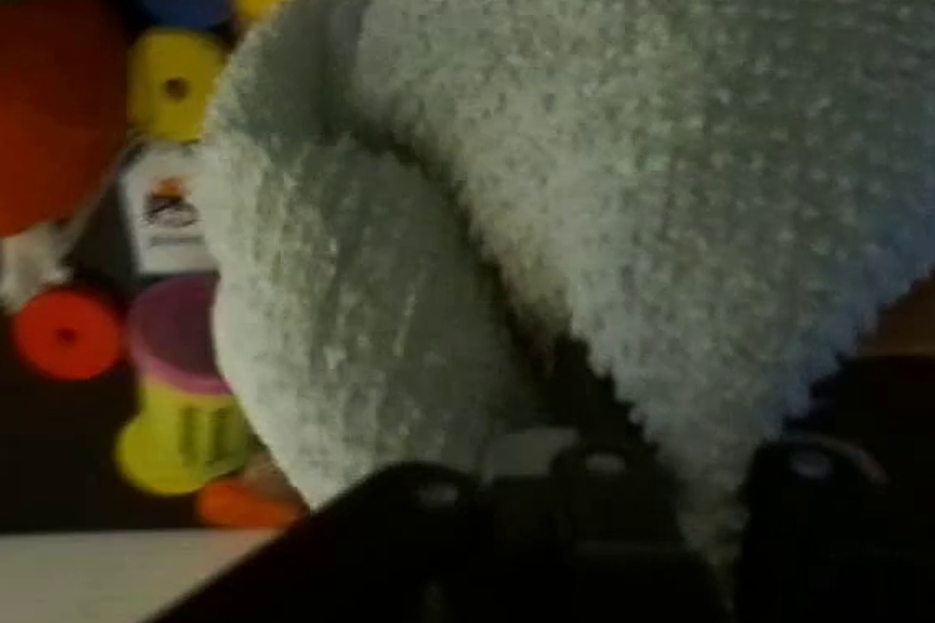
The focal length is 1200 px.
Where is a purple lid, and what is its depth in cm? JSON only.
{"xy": [171, 309], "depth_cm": 39.7}
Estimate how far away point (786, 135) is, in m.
0.142
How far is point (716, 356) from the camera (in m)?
0.140
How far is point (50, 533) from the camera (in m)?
0.476
